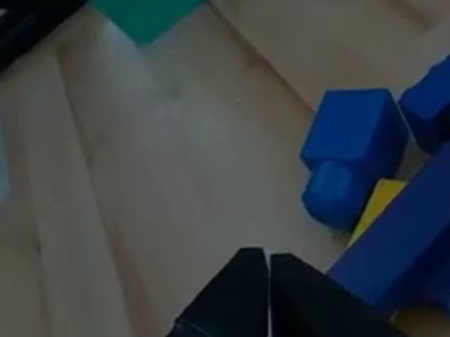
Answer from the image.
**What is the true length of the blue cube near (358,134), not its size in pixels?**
Approximately 63 millimetres

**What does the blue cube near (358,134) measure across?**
Approximately 42 millimetres

